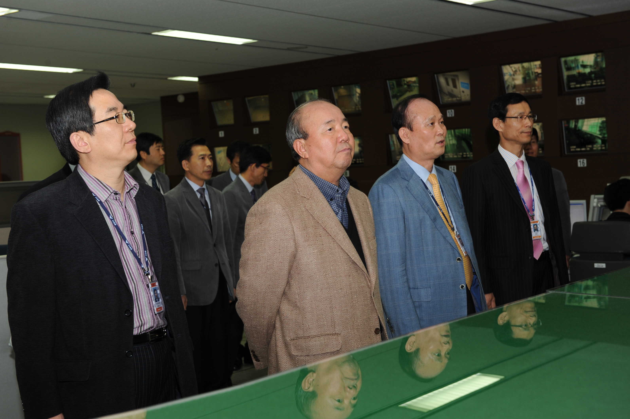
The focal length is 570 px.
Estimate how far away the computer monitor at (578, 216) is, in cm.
662.1
